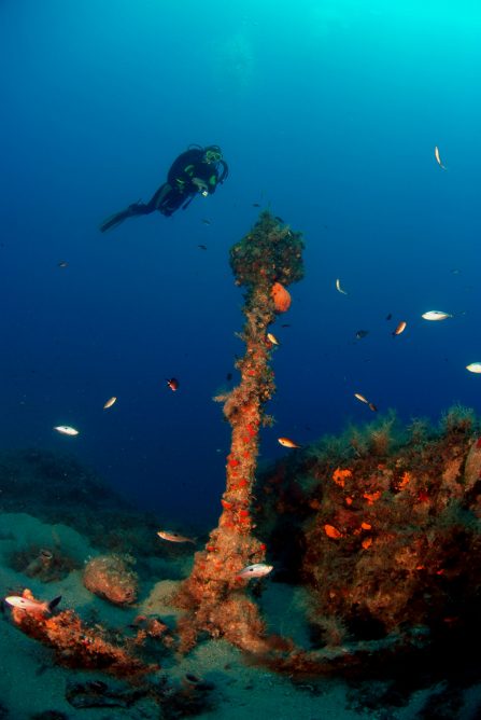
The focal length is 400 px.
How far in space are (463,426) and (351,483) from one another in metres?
1.70

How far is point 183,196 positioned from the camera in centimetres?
1210

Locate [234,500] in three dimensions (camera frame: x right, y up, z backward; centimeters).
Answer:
(-10, -208, -589)

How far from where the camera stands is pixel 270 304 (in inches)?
267

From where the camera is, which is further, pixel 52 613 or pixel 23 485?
pixel 23 485

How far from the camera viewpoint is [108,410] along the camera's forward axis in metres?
52.4

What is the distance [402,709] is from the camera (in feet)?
11.6

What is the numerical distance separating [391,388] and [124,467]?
196 ft

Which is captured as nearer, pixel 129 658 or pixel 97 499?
pixel 129 658

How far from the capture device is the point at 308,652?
14.1ft

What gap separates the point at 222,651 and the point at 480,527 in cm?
343

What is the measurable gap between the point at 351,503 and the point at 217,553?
6.62 ft

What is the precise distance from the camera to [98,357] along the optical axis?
7738 cm

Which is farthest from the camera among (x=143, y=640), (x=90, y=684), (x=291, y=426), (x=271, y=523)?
(x=291, y=426)

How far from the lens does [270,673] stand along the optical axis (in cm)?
450

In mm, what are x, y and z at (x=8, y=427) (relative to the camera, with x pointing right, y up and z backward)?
(-21128, -6113, -36125)

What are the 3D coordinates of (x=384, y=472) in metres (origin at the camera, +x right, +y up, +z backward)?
(2.00, -1.56, -5.51)

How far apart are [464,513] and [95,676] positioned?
176 inches

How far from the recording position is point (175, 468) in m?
36.5

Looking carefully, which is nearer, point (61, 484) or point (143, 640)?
point (143, 640)

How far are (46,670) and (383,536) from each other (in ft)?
13.3

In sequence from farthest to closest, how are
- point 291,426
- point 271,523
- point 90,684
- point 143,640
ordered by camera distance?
point 291,426 > point 271,523 > point 143,640 > point 90,684

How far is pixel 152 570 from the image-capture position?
769 centimetres
